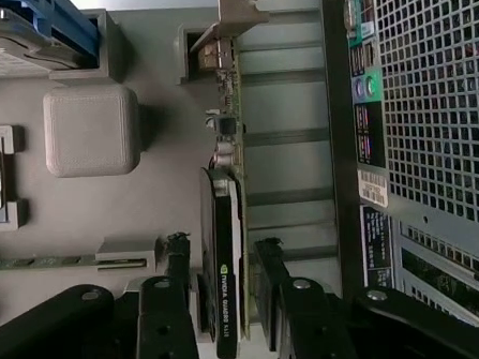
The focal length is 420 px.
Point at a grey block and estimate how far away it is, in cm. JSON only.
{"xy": [89, 121], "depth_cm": 13.2}
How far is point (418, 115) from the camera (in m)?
0.192
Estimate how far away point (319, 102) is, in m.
0.279
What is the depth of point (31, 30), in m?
0.149
